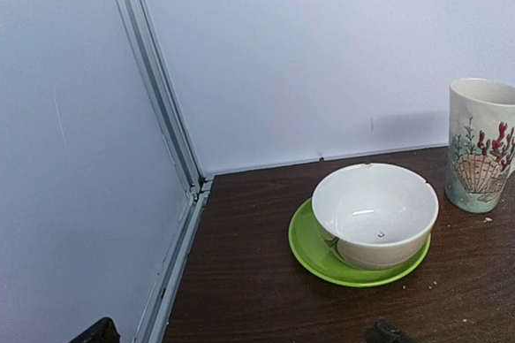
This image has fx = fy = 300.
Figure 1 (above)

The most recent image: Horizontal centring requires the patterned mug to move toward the left.
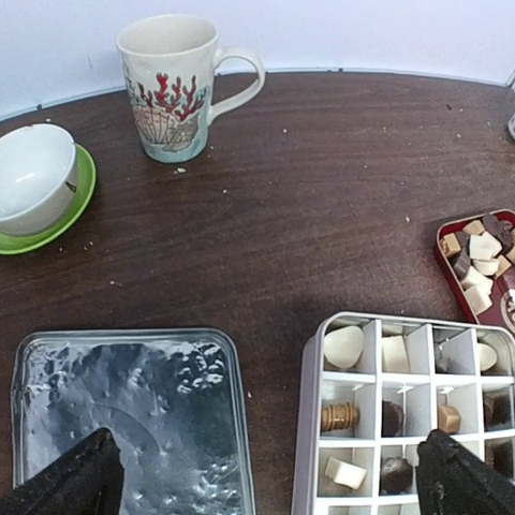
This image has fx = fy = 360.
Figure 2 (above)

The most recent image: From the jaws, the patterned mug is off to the left as seen in the photo.
